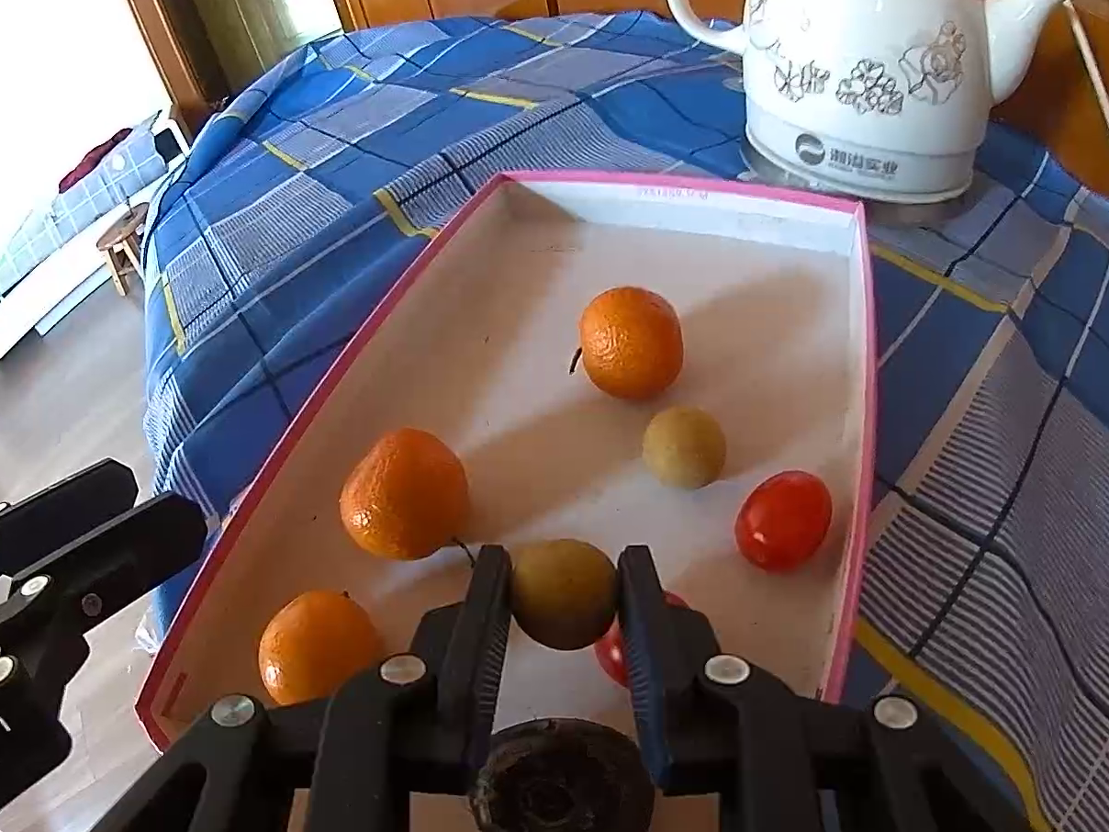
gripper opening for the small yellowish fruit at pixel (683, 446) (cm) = 2.6
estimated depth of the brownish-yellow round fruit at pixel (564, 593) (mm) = 108
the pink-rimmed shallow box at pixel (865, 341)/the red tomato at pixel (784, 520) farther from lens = pink-rimmed shallow box
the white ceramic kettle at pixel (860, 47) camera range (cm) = 19.5
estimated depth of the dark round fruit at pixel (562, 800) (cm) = 10.7
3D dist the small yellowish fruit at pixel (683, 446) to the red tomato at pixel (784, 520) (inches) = 1.5
